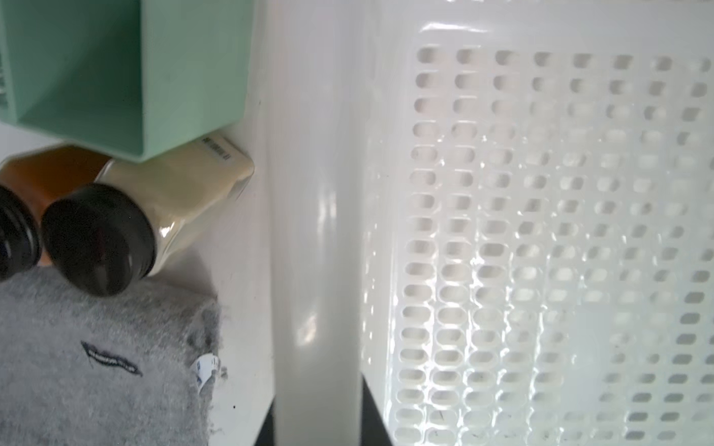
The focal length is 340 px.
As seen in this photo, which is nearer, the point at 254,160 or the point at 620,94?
the point at 620,94

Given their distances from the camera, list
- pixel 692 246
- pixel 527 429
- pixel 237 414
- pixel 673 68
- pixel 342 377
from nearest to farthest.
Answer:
1. pixel 342 377
2. pixel 673 68
3. pixel 692 246
4. pixel 527 429
5. pixel 237 414

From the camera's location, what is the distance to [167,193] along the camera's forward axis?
0.438 feet

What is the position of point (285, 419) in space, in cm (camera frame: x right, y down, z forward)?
(-1.5, 3.8, 7.4)

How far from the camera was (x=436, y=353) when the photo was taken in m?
0.223

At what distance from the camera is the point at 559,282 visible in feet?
0.673

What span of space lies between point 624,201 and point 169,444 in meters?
0.338

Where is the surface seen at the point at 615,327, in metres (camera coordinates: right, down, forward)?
(0.141, 0.053, 0.214)

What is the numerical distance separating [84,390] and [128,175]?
8.93 inches

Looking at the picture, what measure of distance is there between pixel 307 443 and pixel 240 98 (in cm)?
16.3

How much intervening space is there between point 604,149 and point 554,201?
3.1 cm

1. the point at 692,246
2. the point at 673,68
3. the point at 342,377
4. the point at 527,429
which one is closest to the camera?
the point at 342,377

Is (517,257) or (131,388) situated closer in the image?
(517,257)

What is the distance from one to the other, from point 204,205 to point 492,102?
145 millimetres

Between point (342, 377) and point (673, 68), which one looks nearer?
point (342, 377)

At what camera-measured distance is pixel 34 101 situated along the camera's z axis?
0.395 feet

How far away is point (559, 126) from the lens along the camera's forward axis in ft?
0.576

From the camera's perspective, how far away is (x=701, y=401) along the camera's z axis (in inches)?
9.04

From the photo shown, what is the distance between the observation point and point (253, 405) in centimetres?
29.9

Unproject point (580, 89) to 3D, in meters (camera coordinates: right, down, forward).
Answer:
(0.103, -0.059, 0.169)

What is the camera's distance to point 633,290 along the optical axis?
206mm

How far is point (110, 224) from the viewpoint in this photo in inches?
4.64

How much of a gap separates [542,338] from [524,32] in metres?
0.156
